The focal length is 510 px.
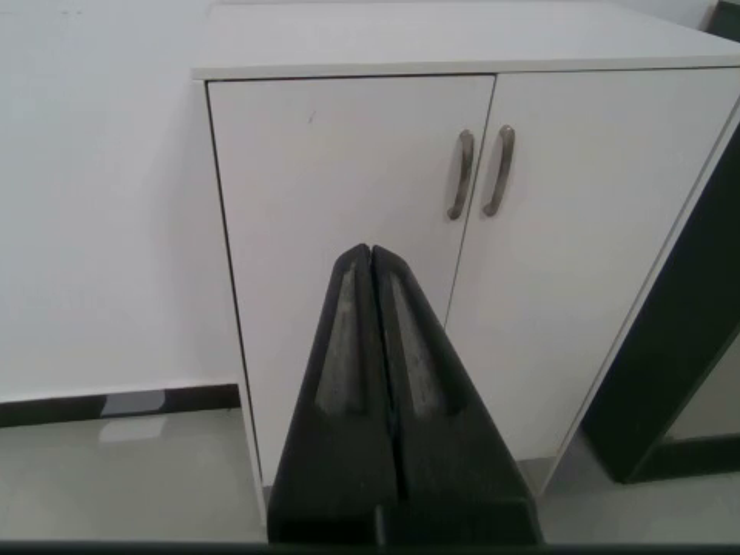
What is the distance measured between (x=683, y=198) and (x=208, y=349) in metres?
0.701

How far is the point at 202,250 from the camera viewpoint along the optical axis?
717mm

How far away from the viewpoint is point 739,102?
46.1 centimetres

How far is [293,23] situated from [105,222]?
14.75 inches

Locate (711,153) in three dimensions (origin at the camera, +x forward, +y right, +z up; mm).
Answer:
(492, 318, 116)

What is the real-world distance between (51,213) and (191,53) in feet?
0.950

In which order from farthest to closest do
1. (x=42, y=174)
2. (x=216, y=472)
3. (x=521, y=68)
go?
(x=216, y=472) > (x=42, y=174) > (x=521, y=68)

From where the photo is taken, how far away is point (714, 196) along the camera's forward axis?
662 millimetres

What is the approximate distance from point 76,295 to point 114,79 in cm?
33.8

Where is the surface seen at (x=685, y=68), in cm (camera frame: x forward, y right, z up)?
(43.4, 25.9, 17.2)

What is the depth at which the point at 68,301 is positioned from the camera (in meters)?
0.724

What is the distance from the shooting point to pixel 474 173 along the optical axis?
459mm

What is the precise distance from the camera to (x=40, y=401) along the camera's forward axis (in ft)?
2.724

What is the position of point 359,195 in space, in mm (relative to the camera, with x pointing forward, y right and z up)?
(446, -10, 73)

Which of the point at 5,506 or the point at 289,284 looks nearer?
the point at 289,284

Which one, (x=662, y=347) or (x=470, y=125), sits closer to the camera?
(x=470, y=125)

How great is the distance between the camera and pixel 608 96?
1.429 feet

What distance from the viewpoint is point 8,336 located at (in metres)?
0.741

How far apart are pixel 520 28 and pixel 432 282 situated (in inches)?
10.26

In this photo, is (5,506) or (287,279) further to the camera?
(5,506)

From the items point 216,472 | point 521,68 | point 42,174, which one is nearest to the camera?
point 521,68

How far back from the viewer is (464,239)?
50.1 centimetres

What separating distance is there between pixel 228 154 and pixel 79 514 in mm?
687
